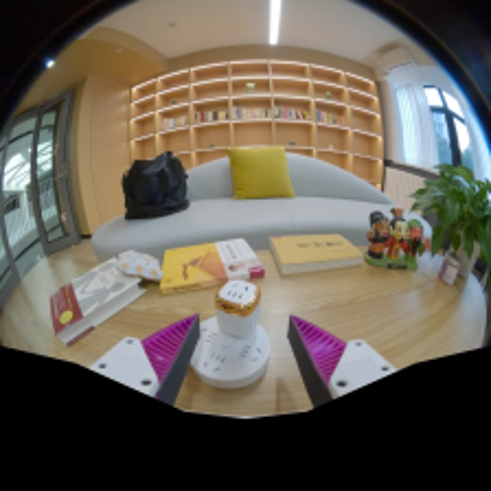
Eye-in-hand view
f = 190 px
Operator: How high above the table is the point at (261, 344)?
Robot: About 0.027 metres.
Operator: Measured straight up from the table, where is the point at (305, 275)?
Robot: About 0.000 metres.
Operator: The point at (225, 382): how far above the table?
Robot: About 0.021 metres.
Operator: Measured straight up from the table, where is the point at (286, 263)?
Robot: About 0.026 metres.
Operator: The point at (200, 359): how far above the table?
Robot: About 0.029 metres.
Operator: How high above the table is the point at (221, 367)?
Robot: About 0.028 metres.
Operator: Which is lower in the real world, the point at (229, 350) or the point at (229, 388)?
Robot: The point at (229, 388).
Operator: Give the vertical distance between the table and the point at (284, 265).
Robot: About 0.022 metres.
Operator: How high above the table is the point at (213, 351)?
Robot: About 0.029 metres.
